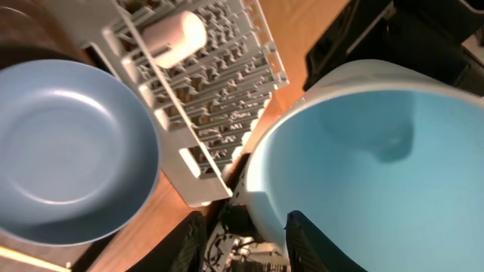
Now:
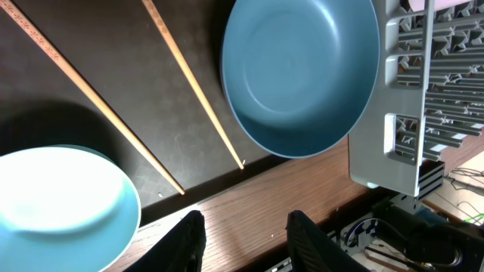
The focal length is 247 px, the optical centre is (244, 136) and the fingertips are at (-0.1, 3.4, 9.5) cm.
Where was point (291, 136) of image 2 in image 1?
[107, 210]
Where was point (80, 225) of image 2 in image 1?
out of view
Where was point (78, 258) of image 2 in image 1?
out of view
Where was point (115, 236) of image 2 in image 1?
out of view
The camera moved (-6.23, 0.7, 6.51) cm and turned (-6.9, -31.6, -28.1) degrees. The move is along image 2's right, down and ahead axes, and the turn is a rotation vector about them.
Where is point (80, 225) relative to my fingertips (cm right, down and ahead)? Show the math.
In image 1: out of view, so can't triangulate
Depth by eye: about 23.3 cm
Right of the camera: about -15.7 cm
Down from the camera: about 8.5 cm
From the fingertips = (right, down, depth) - fingertips = (-15.7, 8.5, 23.3) - (-0.1, 3.4, 9.5) = (-15.6, 5.1, 13.8) cm
Between the fingers? no
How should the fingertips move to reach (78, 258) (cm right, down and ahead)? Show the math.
In image 1: out of view, so can't triangulate
Depth by eye: about 21.4 cm
Right of the camera: about -14.6 cm
Down from the camera: about 10.7 cm
From the fingertips = (right, down, depth) - fingertips = (-14.6, 10.7, 21.4) - (-0.1, 3.4, 9.5) = (-14.5, 7.3, 11.9) cm
Between the fingers? no
